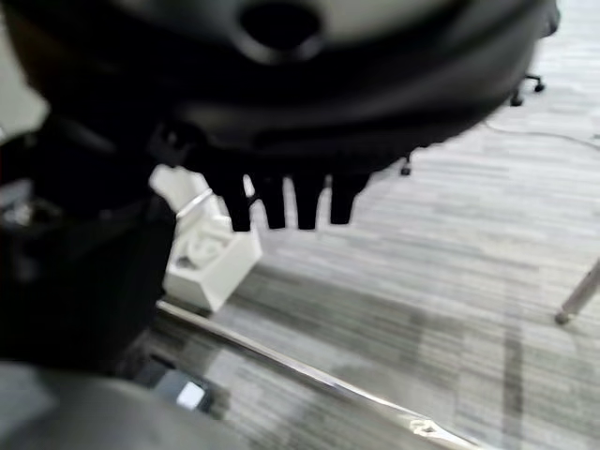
- Can you tell if pixel <498, 337> is closer to the camera than pixel <83, 407>? Return a boolean.
- False
- 50 mm — is pixel <205, 432> closer than that to the camera? Return a boolean.
- False
- Measure how far pixel <75, 372> and pixel <498, 337> are from each other.
- About 741 mm
- How far off is pixel <424, 248> from whoever took this picture?
- About 827 mm
- Calculate the distance from pixel <551, 316> to pixel <478, 355>.
- About 198 mm
- distance camera pixel <478, 355>
- About 590 mm
- Quick one: pixel <75, 372> nearer the lens than pixel <551, 316>? Return a boolean.
- True
